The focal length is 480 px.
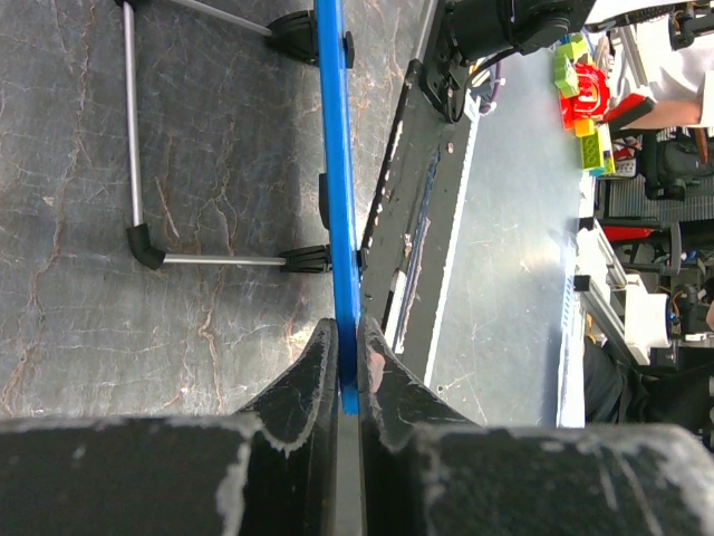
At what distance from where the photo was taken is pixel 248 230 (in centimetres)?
30.9

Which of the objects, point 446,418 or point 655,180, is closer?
point 446,418

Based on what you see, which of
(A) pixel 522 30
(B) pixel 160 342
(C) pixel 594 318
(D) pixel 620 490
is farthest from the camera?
(C) pixel 594 318

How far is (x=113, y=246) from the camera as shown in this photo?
9.64 inches

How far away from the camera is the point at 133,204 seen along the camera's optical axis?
0.25 meters

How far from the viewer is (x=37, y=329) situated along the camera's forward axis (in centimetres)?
21.7

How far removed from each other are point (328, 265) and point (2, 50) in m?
0.21

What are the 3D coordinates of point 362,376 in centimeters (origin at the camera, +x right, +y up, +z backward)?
(0.1, -2.3, -10.1)

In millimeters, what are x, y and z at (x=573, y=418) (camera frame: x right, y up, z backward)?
(335, -232, -742)

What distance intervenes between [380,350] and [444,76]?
1.468 ft

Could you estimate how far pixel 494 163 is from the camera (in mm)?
598

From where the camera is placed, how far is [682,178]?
10.972 feet

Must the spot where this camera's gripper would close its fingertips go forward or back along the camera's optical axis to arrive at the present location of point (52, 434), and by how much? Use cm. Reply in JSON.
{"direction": "back", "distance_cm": 11.3}

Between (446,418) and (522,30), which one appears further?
(522,30)

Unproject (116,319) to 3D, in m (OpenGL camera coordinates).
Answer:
(-0.123, -0.026, -0.244)

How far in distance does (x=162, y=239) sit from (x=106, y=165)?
4.7 centimetres

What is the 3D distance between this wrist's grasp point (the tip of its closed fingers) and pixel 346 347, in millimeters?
32

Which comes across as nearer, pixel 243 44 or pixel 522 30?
pixel 243 44

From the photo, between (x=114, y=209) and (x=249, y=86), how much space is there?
12.6 cm

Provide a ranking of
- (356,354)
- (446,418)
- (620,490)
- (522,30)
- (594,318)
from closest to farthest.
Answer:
(620,490) < (446,418) < (356,354) < (522,30) < (594,318)

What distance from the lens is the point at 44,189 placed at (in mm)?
222

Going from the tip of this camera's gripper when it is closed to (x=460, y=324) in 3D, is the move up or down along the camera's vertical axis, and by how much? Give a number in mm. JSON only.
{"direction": "down", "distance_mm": 40}

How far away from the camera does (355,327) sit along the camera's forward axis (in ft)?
0.44

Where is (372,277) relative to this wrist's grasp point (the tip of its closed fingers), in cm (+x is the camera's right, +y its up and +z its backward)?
(1.6, 1.1, -25.5)

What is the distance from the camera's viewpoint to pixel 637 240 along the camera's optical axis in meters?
3.73

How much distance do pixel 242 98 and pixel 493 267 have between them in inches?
14.63

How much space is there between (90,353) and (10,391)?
0.04 metres
